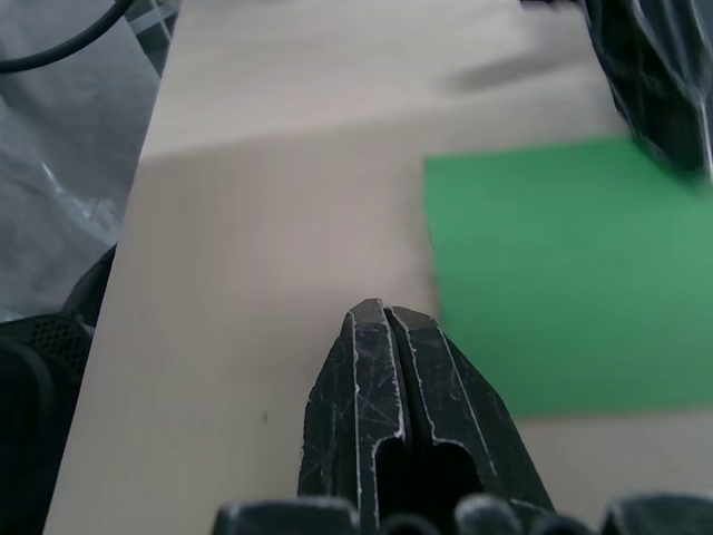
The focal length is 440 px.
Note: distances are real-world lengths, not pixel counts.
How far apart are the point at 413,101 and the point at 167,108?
9.9 centimetres

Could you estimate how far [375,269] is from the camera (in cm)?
11.4

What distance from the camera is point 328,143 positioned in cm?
14.5

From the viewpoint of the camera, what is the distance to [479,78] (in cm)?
15.0

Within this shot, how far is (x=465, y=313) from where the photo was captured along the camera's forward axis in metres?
0.101

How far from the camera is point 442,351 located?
72mm

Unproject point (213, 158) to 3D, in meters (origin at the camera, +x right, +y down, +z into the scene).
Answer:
(-0.051, -0.037, 0.153)

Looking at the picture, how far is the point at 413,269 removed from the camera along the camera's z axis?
110 millimetres

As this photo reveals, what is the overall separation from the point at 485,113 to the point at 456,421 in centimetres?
10.9

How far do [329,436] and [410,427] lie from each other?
1.1 cm

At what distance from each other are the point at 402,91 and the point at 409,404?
12.2cm

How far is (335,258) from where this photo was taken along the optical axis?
4.70 inches

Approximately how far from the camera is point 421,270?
11.0 cm

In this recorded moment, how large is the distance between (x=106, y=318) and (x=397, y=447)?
9.9 centimetres

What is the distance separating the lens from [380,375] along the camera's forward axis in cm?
6.7

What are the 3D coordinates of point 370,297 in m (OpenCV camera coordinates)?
(0.003, 0.008, 0.109)

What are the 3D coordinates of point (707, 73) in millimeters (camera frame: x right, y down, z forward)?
(80, -44, 98)
